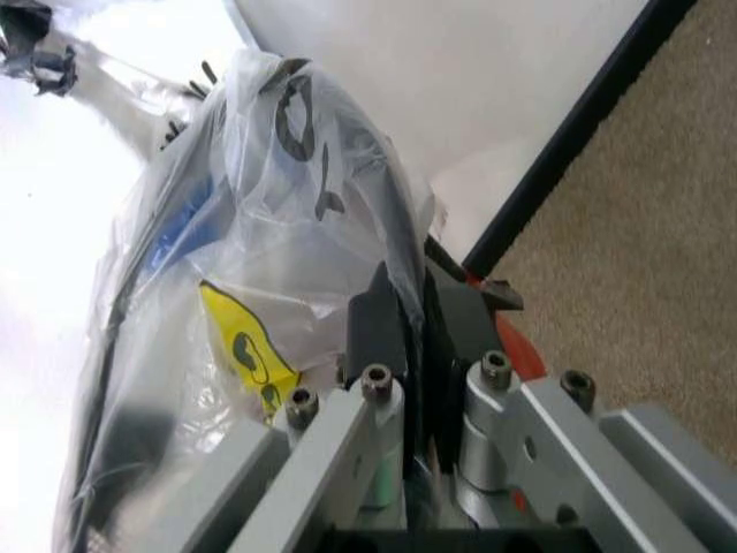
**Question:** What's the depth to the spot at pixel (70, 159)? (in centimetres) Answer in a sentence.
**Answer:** The spot at pixel (70, 159) sits 37.2 centimeters from the camera.

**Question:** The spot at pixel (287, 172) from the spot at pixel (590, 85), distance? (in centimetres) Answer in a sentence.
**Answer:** The segment joining the spot at pixel (287, 172) and the spot at pixel (590, 85) has a length of 47.7 centimeters.

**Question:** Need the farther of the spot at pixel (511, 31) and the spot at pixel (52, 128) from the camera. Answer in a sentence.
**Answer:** When the spot at pixel (511, 31) and the spot at pixel (52, 128) are compared by camera distance, the farther is the spot at pixel (511, 31).

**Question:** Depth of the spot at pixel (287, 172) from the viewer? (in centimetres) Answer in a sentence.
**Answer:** The scene depth at the spot at pixel (287, 172) is 14.5 centimeters.

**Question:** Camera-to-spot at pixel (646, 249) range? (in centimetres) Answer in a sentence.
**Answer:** The spot at pixel (646, 249) lies at roughly 42.0 centimeters from the camera.

